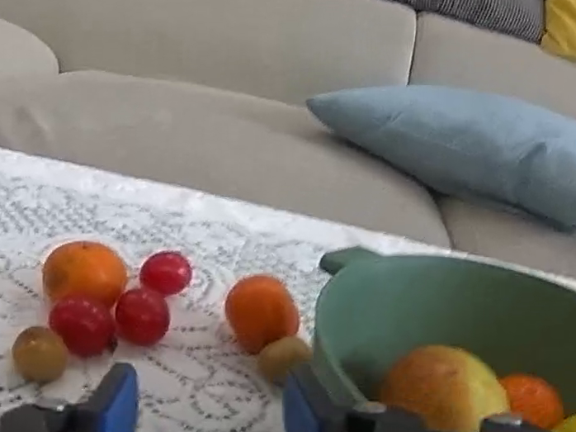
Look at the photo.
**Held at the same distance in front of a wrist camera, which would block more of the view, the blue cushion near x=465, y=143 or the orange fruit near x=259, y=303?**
the blue cushion

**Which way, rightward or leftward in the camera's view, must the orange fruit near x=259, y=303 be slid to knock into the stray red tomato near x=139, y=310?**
leftward

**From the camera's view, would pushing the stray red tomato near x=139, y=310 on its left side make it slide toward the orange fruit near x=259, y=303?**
yes

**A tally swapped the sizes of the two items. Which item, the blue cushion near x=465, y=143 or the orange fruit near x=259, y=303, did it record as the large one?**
the orange fruit

